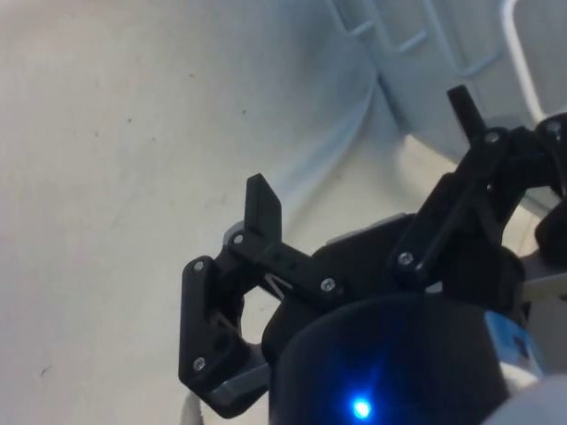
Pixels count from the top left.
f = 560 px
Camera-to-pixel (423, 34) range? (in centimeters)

approximately 37.6 cm

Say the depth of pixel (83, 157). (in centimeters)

approximately 48.3 cm

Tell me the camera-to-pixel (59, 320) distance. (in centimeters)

approximately 54.2 cm

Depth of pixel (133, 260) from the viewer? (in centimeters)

approximately 53.8 cm

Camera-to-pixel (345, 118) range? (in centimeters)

approximately 53.7 cm

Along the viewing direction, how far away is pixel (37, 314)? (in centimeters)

approximately 53.2 cm

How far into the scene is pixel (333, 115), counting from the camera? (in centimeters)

approximately 53.4 cm

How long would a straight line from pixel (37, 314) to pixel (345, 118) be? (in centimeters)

approximately 34.4 cm

